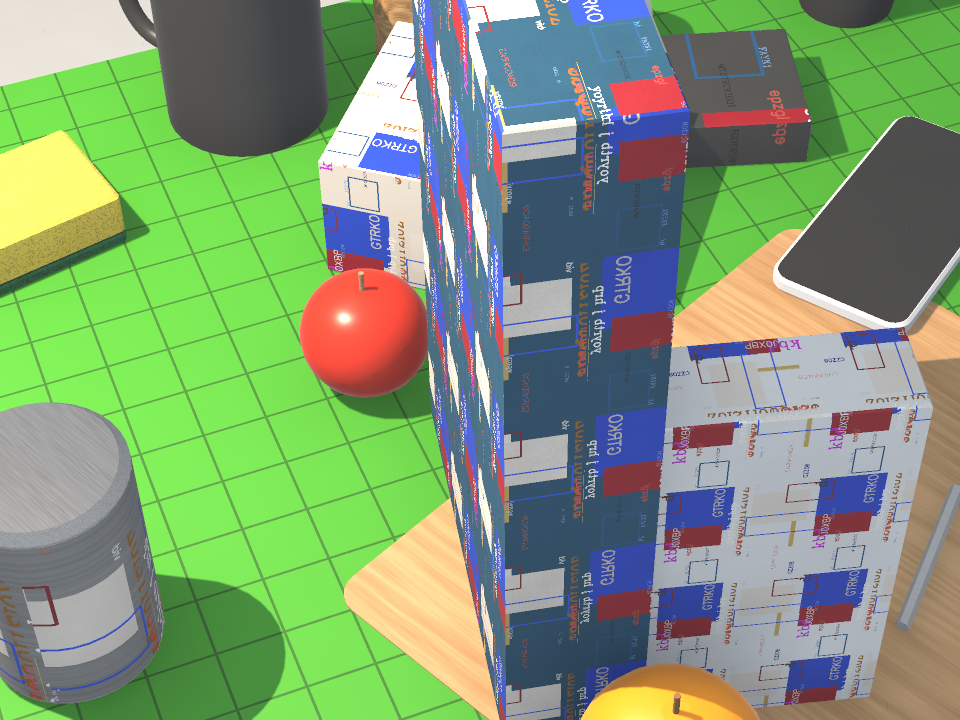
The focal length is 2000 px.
1. Please determine whether the box at (786, 509) is closer to the camera than the phone at (883, 231).
Yes
2. Please determine whether the surface at (956, 261) is closer to the camera than the surface at (99, 563).
No
3. Please determine whether the surface at (200, 194) is closer to the camera than the surface at (438, 57).
No
4. Please determine whether the surface at (262, 456) is closer to the camera than the surface at (731, 405).
No
